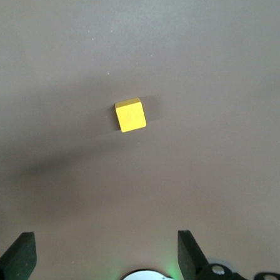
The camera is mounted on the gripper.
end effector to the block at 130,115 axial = 316mm
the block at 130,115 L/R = right
